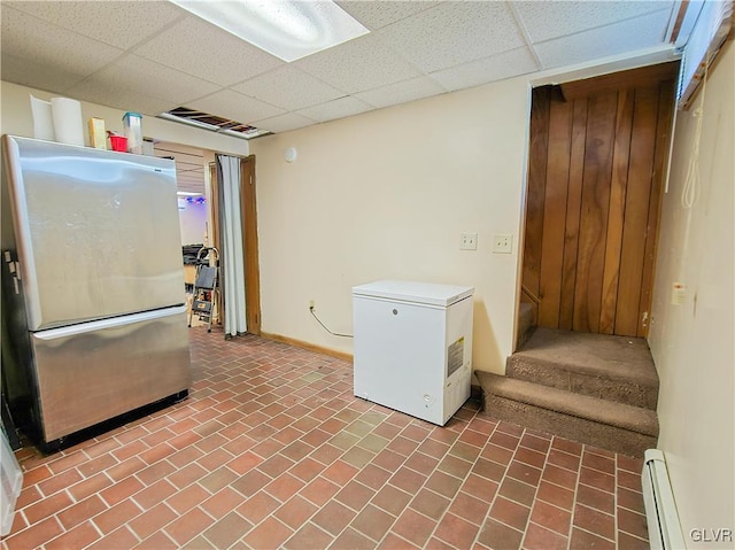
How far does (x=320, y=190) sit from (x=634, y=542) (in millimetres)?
3111

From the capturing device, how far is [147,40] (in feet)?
5.81

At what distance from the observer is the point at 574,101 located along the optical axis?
114 inches

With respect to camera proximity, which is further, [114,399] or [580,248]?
[580,248]

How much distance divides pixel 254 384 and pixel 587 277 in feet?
9.60

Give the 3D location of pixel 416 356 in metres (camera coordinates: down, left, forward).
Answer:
(0.53, -0.32, 2.29)

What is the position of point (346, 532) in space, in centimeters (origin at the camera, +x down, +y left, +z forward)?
(108, 9, 147)

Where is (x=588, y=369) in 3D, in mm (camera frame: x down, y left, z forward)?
(602, -1413, 2240)

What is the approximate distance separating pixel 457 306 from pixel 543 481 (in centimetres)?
102

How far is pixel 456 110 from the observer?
8.23ft

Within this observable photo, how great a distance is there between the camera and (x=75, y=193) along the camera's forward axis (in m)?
1.93

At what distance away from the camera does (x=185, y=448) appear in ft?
6.70

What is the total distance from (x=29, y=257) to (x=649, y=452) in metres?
3.26

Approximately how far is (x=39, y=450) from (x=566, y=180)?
412 centimetres

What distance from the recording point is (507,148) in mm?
2342

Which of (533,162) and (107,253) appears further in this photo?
(533,162)

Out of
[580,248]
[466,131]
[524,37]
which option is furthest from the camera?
[580,248]

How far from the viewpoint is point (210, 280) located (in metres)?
4.54

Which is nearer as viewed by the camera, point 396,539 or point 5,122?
point 396,539

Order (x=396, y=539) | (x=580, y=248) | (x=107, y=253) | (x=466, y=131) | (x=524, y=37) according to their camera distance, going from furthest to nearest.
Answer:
(x=580, y=248)
(x=466, y=131)
(x=107, y=253)
(x=524, y=37)
(x=396, y=539)

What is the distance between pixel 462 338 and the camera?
7.79 feet

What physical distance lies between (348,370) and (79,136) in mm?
2502

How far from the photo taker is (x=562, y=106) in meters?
2.95
